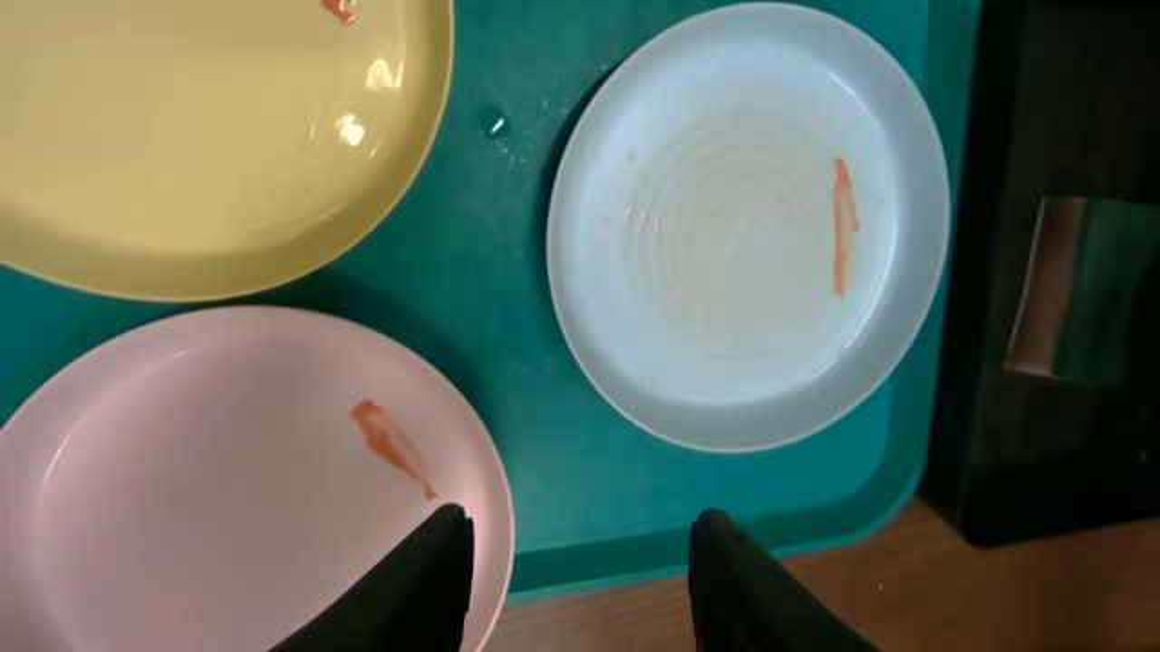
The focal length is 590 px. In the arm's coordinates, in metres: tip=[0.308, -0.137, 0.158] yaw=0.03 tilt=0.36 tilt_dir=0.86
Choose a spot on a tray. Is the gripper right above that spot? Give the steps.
Tray: pixel (441, 281)
Going straight down, the gripper lands at: (486, 336)
Gap right in the image ~ -0.017 m
Gap up in the image ~ 0.024 m
Image right, in the arm's axes = (cos(yaw), sin(yaw)) = (cos(0.03), sin(0.03)) = (1.000, 0.030)
Image up, in the arm's axes = (-sin(yaw), cos(yaw)) = (-0.030, 1.000)
Move = gap right * image right + gap up * image up = -0.017 * (1.000, 0.030) + 0.024 * (-0.030, 1.000) = (-0.018, 0.023) m
New position = tip + move = (0.308, -0.137) + (-0.018, 0.023) = (0.290, -0.114) m
Length of the move = sqrt((-0.018)**2 + 0.023**2) = 0.029 m
Lined up (within 0.02 m)? 0.029 >= 0.02, so no
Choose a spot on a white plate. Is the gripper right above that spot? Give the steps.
White plate: pixel (758, 100)
Going straight down, the gripper lands at: (486, 336)
Gap right in the image ~ 0.117 m
Gap up in the image ~ 0.100 m
Image right, in the arm's axes = (cos(yaw), sin(yaw)) = (cos(0.03), sin(0.03)) = (1.000, 0.030)
Image up, in the arm's axes = (-sin(yaw), cos(yaw)) = (-0.030, 1.000)
Move = gap right * image right + gap up * image up = 0.117 * (1.000, 0.030) + 0.100 * (-0.030, 1.000) = (0.114, 0.104) m
New position = tip + move = (0.308, -0.137) + (0.114, 0.104) = (0.422, -0.033) m
Length of the move = sqrt(0.114**2 + 0.104**2) = 0.154 m
Lined up (within 0.02 m)? 0.154 >= 0.02, so no
